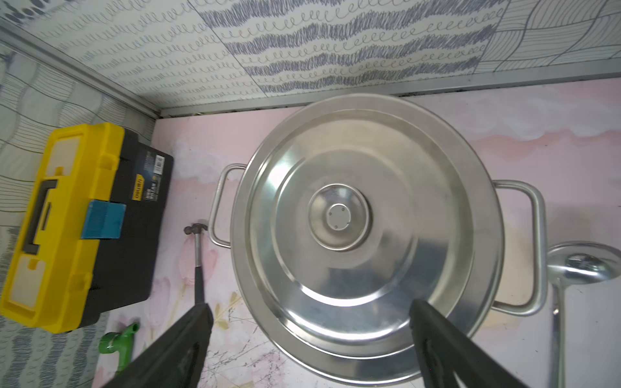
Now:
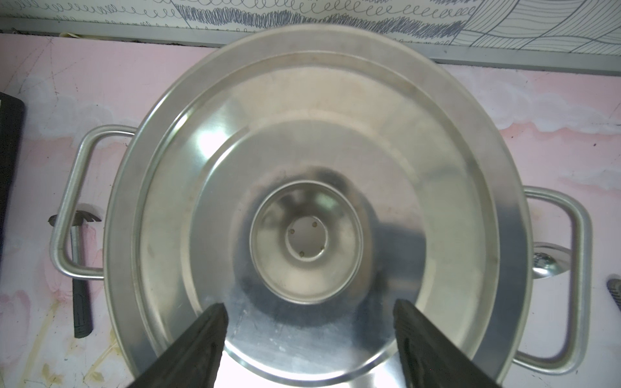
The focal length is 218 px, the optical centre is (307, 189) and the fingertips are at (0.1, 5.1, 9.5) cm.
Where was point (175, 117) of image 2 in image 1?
[266, 156]
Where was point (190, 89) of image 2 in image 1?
[273, 140]
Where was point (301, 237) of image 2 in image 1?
[335, 217]
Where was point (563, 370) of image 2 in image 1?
[528, 312]
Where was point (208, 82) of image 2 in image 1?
[283, 135]
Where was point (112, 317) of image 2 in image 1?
[234, 270]
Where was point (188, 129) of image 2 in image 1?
[273, 162]
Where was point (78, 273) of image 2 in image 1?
[220, 243]
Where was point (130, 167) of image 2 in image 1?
[244, 185]
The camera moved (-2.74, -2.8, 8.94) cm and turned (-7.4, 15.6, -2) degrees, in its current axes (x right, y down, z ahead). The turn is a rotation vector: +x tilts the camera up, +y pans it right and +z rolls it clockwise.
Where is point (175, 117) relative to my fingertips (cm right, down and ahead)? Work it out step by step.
Same point in image 1: (266, 156)
Lens distortion: small
Without the rotation = (266, 156) rotated by (7.4, -15.6, 2) degrees = (199, 119)
Parallax in x = 199 - 175 = 24 px
Pixels from centre = 199 - 307 = -108 px
Depth = (focal length * move right - pixels from centre * move ahead) / parallax = (218 * (-2.74) - (-108) * 8.94) / 24 = (-597.32 - (-965.52)) / 24 = 368.2 / 24 = 15.3 cm
Right of the camera ~ -9.3 cm
Down from the camera ~ -4.8 cm
From the fingertips = (right, down, depth) - fingertips = (-9.3, -4.8, 15.3) - (0.1, 5.1, 9.5) = (-9.4, -9.9, 5.8) cm
Would the fingertips close on that exact spot? no
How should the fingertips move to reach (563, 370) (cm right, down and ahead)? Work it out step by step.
Same point in image 1: (528, 312)
Lens distortion: small
Without the rotation = (528, 312) rotated by (7.4, -15.6, 2) degrees = (421, 264)
Parallax in x = 421 - 563 = -142 px
Pixels from centre = 421 - 307 = 114 px
Depth = (focal length * move right - pixels from centre * move ahead) / parallax = (218 * (-2.74) - 114 * 8.94) / (-142) = (-597.32 - 1019.16) / (-142) = -1616.48 / (-142) = 11.4 cm
Right of the camera ~ 13.4 cm
Down from the camera ~ 8.8 cm
From the fingertips = (right, down, depth) - fingertips = (13.4, 8.8, 11.4) - (0.1, 5.1, 9.5) = (13.3, 3.7, 1.9) cm
Would the fingertips close on that exact spot? no
